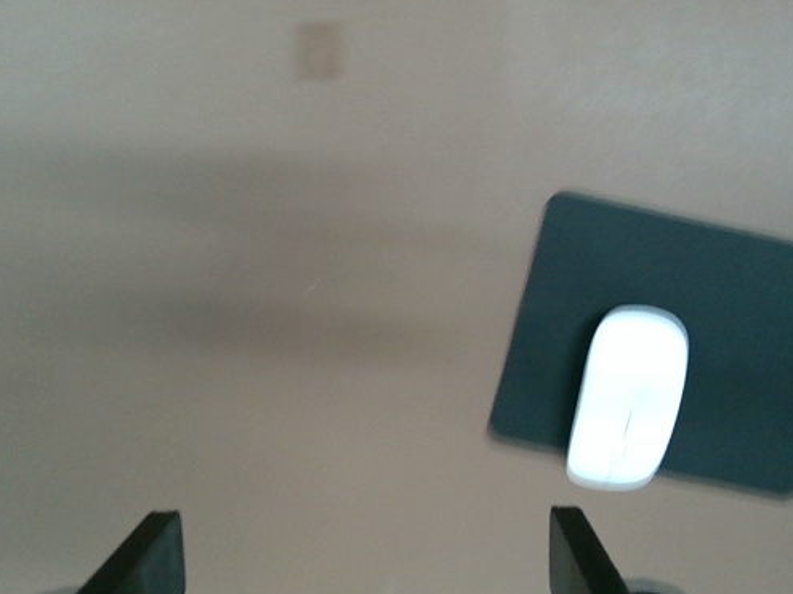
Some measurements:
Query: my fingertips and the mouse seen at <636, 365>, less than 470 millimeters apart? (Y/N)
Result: Y
